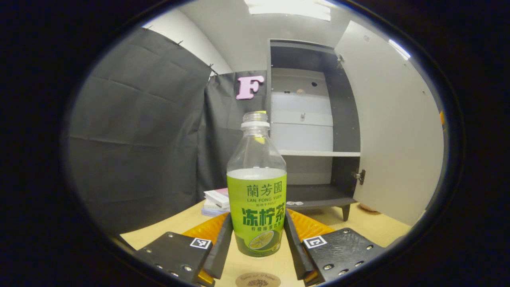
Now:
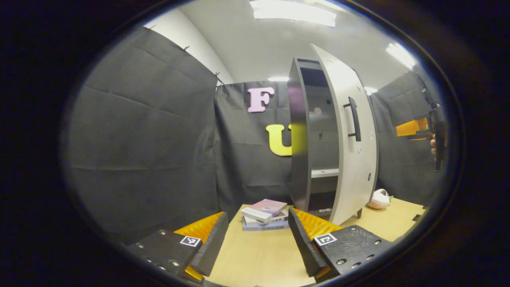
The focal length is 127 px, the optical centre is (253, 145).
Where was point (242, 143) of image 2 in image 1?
[226, 128]
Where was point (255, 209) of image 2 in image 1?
[220, 193]
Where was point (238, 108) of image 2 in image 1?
[227, 95]
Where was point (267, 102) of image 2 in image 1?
[256, 89]
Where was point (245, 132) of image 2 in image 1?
[230, 118]
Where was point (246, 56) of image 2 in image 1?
[246, 50]
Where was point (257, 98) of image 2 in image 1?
[246, 86]
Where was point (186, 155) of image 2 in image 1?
[168, 136]
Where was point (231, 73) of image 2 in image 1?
[232, 67]
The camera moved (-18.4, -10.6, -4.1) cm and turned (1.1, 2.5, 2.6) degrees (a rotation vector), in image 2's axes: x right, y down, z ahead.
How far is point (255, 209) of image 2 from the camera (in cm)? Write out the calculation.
Match in image 1: (220, 193)
Lens distortion: too large to triangulate
Depth: about 59.5 cm
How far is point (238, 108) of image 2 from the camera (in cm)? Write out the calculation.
Match in image 1: (227, 95)
Lens distortion: too large to triangulate
Depth: about 118.6 cm
